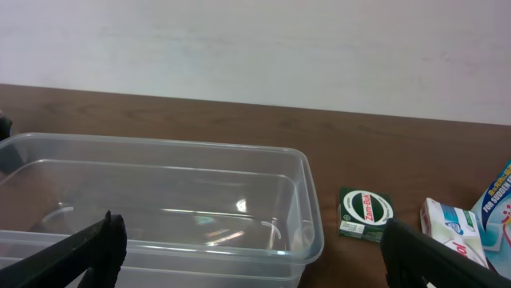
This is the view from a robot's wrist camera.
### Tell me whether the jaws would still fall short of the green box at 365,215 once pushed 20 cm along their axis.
No.

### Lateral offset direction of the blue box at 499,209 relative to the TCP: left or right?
right

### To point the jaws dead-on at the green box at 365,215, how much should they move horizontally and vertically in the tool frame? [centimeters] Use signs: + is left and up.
(-12.6, -12.6)

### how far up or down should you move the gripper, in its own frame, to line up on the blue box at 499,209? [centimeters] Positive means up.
-10.7

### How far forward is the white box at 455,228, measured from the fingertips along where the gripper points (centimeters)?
14.0

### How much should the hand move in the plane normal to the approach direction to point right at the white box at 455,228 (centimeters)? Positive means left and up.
(-21.4, -12.4)

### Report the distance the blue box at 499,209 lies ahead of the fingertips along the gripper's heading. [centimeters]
15.1

